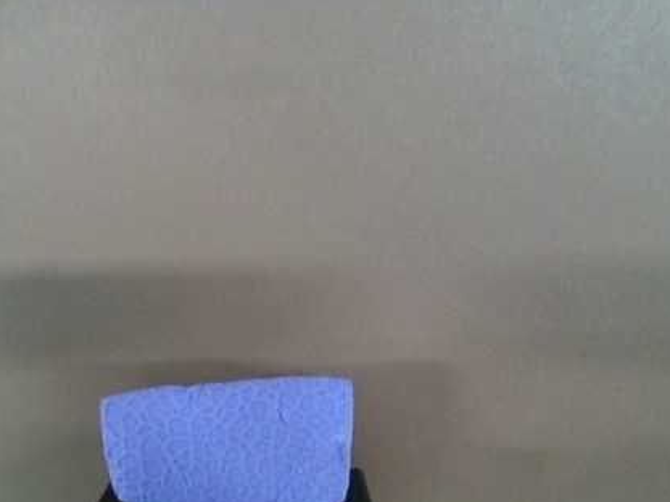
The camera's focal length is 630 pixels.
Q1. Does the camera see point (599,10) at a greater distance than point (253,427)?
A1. yes

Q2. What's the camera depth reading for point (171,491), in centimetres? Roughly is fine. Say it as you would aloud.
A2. fourteen centimetres

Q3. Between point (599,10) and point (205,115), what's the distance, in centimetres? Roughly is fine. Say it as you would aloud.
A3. twelve centimetres

